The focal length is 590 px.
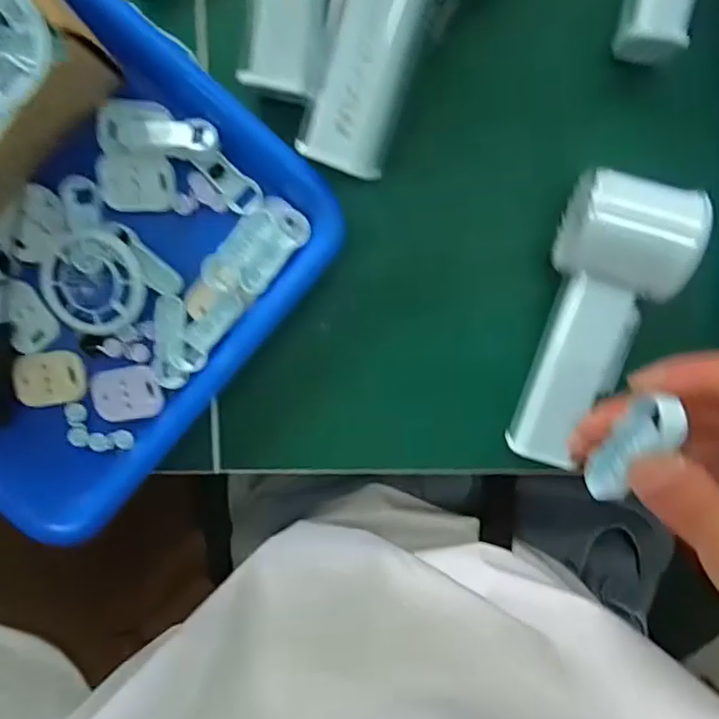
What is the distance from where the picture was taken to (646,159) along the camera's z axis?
35.2cm

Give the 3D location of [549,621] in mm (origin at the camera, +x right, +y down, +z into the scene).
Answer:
(105, 145, 315)

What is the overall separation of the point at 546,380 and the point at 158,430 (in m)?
0.214

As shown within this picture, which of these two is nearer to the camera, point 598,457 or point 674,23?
point 598,457

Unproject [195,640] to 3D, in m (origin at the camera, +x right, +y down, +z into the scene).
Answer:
(-0.069, 0.119, 0.248)

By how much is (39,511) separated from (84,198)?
0.565ft

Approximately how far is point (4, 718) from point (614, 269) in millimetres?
315

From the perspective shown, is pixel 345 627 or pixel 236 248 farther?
pixel 236 248

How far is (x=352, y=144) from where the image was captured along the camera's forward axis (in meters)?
0.283

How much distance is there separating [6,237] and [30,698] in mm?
234

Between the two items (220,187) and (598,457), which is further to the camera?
(220,187)

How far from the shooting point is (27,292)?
0.343m

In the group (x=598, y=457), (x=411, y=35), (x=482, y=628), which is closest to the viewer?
(x=598, y=457)

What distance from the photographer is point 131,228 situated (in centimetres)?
33.8

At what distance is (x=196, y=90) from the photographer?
12.38 inches

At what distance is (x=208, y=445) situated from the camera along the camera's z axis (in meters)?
0.354

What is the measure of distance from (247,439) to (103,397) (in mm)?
85

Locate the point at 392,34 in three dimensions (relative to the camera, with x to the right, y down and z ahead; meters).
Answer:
(0.015, -0.142, 0.264)

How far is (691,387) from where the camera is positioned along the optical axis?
0.616 ft

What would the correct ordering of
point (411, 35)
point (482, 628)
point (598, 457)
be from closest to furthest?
point (598, 457) → point (411, 35) → point (482, 628)

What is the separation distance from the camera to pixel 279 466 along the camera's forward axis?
1.230ft

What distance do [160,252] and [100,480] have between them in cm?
13.5

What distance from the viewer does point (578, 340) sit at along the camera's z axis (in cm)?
30.2
